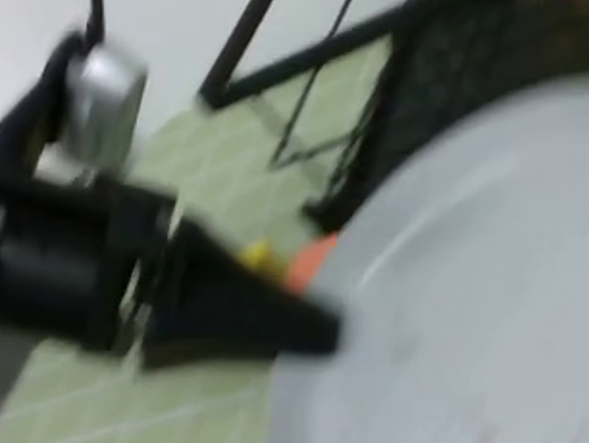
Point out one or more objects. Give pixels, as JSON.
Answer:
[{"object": "plate", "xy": [522, 326]}]

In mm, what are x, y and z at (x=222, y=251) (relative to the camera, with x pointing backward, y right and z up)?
(-427, -27, -11)

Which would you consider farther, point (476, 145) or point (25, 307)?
point (476, 145)

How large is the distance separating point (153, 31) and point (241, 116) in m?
0.20

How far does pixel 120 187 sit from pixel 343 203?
9.50 inches

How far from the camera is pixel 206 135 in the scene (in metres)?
0.83

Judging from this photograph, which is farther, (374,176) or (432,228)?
(374,176)

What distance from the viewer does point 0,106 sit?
108.7 centimetres

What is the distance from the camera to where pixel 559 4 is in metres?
0.61

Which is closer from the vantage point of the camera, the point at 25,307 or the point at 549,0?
the point at 25,307

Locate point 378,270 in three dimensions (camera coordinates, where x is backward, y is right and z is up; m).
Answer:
(-0.500, 0.036, -0.021)

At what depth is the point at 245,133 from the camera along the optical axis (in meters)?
0.79

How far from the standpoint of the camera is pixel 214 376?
61.6cm

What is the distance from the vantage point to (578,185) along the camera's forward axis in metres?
0.44

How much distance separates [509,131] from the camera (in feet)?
1.53

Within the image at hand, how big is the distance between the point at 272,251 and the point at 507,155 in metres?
0.21

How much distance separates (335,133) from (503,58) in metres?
0.13

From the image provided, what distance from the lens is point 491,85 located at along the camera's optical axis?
599 millimetres
